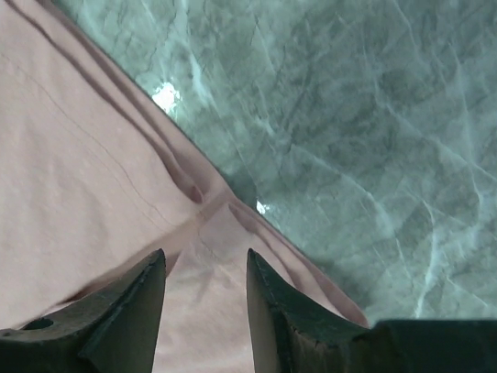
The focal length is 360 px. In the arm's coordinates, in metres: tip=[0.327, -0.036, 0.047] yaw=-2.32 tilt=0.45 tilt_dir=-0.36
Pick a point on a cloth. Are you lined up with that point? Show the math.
Cloth: at (56, 176)
Spot straight below the gripper: (220, 221)
Error right in the image: about -0.084 m
Error up in the image: about 0.020 m
Image right, in the arm's axes = (cos(yaw), sin(yaw)) = (cos(-2.32), sin(-2.32)) = (-0.681, -0.732)
Image up, in the arm's axes = (-sin(yaw), cos(yaw)) = (0.732, -0.681)
Move = error right * image right + error up * image up = -0.084 * (-0.681, -0.732) + 0.020 * (0.732, -0.681) = (0.072, 0.048) m
New position = tip + move = (0.327, -0.036) + (0.072, 0.048) = (0.399, 0.012) m
Distance to move = sqrt(0.072^2 + 0.048^2) = 0.087 m
Lined up (within 0.02 m)? 0.087 >= 0.02, so no
